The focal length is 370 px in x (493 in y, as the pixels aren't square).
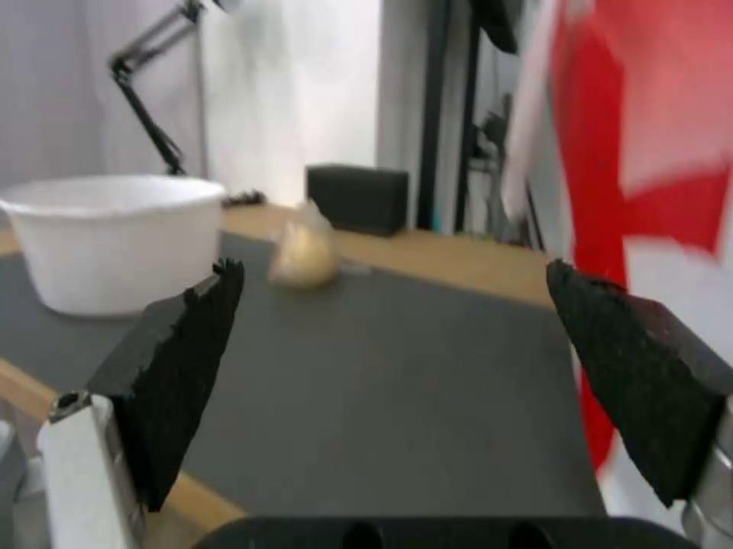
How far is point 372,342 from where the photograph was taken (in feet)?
1.399

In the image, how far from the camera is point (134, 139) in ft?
3.652

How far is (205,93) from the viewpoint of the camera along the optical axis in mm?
1033

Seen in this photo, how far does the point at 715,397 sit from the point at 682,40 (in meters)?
0.140

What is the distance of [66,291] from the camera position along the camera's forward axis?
0.406 metres

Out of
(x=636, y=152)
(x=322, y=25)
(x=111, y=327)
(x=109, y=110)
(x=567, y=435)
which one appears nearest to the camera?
(x=636, y=152)

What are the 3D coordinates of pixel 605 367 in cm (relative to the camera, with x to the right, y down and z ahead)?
(6.4, 1.9, 9.9)

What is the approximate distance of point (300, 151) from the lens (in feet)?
3.096

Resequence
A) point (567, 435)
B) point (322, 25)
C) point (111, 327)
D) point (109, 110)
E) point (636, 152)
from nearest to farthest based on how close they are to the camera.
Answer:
point (636, 152) → point (567, 435) → point (111, 327) → point (322, 25) → point (109, 110)

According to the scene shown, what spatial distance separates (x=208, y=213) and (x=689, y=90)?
436mm

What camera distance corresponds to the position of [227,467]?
27.1cm

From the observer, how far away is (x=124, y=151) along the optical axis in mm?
1138

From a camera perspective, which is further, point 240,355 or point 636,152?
point 240,355

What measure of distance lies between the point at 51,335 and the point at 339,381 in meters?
0.324

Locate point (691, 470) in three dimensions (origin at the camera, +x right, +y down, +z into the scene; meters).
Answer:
(0.066, 0.030, 0.076)

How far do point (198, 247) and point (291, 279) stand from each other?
0.393 feet

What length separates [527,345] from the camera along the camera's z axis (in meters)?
0.436

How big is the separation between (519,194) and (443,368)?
160 mm

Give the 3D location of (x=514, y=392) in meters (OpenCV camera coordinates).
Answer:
(0.143, 0.086, 0.362)

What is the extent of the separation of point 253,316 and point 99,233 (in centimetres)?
17.3

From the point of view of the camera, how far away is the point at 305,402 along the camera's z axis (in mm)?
334

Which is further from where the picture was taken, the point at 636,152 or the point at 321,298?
the point at 321,298

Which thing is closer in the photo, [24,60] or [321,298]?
[321,298]
